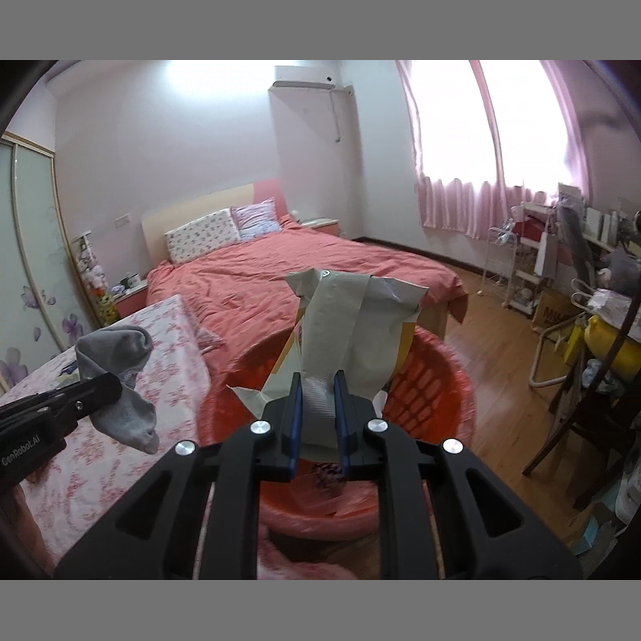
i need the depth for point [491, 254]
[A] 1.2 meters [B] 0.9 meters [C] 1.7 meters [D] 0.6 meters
[C]
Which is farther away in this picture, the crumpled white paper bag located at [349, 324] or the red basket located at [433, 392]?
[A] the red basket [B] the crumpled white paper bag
[A]
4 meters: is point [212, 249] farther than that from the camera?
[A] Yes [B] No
[B]
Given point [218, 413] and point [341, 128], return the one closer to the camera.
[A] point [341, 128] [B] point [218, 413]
[B]
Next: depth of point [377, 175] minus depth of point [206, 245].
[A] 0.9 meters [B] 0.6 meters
[B]
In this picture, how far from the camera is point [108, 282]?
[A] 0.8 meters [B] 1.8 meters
[B]
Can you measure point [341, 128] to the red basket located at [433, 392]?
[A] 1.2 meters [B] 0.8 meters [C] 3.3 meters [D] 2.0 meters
[C]
